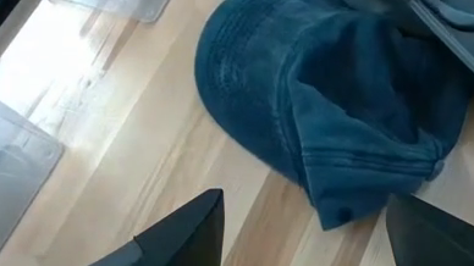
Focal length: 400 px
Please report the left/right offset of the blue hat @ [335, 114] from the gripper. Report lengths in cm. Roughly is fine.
right: 3 cm
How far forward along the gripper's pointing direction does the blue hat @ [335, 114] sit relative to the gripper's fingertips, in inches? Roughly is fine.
roughly 6 in
